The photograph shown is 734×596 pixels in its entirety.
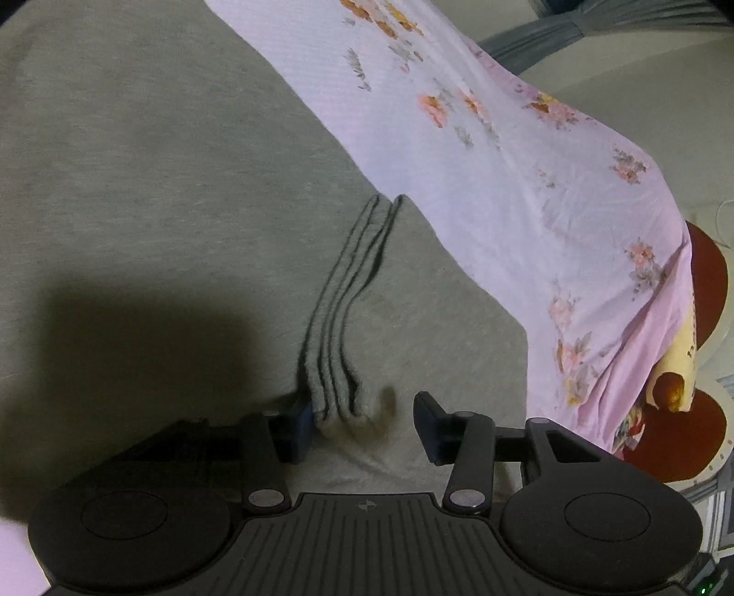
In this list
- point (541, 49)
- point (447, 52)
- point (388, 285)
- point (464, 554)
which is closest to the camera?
point (464, 554)

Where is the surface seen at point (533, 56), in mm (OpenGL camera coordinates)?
(869, 1369, -1249)

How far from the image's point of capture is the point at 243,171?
0.13 m

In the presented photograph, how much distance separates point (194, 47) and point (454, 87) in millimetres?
462

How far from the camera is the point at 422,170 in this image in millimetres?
289

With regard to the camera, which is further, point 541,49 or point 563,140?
point 541,49

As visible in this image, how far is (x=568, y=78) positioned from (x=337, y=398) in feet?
7.25

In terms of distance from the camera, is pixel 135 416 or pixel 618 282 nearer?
pixel 135 416

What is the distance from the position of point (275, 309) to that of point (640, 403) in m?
0.80

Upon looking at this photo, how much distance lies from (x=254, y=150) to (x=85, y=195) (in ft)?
0.26

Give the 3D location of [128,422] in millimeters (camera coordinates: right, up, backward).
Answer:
(-75, -33, -85)

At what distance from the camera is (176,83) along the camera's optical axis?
105mm

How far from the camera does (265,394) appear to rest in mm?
128

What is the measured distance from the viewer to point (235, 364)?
0.12m

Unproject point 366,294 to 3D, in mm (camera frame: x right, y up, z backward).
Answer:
(-1, 11, -167)

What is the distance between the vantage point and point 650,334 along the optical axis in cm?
48.3

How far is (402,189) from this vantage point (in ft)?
0.84

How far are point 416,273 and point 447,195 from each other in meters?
0.16

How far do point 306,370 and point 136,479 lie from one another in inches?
3.58

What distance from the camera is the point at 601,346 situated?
0.53 metres

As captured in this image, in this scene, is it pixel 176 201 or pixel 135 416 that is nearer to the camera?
pixel 135 416

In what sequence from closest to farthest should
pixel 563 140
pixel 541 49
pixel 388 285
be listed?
pixel 388 285, pixel 563 140, pixel 541 49

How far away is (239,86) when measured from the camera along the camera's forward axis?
12.8 cm
